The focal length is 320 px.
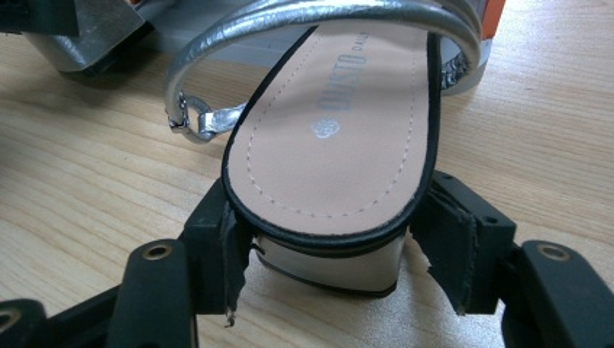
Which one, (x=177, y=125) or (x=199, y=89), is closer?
(x=177, y=125)

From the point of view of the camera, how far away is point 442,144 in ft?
0.446

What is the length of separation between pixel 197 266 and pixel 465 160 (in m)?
0.112

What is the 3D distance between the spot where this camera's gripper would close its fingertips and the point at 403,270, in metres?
0.037

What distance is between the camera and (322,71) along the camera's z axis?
0.099 metres

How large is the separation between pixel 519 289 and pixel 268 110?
7.4 centimetres

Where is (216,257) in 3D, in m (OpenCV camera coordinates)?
(-0.019, 0.018, 0.067)

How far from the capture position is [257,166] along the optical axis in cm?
8.1

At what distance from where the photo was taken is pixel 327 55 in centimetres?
10.4

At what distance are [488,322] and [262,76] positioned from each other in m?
0.153

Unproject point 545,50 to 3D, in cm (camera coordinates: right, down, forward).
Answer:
(12.1, -6.2, 15.8)

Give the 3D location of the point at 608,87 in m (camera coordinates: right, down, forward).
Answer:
(0.134, -0.038, 0.139)

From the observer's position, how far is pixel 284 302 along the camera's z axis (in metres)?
0.109

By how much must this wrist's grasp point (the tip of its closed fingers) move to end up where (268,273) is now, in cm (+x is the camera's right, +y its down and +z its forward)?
(-2.3, 3.0, 0.4)

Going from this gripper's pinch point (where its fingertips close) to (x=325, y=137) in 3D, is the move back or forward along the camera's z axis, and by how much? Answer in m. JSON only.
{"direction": "back", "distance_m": 0.029}

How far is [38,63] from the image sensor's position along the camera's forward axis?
22.5 cm

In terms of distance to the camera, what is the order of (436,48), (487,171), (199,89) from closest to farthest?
(436,48), (487,171), (199,89)

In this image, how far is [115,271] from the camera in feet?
0.410

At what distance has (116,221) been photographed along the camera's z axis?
139mm

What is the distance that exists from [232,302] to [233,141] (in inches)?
1.63

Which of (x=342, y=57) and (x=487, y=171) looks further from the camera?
(x=487, y=171)

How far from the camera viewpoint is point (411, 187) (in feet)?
0.231

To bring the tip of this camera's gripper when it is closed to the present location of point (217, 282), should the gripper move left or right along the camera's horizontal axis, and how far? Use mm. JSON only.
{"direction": "left", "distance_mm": 28}

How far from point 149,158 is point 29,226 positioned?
60 millimetres

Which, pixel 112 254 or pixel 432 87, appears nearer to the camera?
pixel 432 87

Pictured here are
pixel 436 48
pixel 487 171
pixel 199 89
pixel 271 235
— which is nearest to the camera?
pixel 271 235

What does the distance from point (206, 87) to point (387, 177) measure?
14.1cm
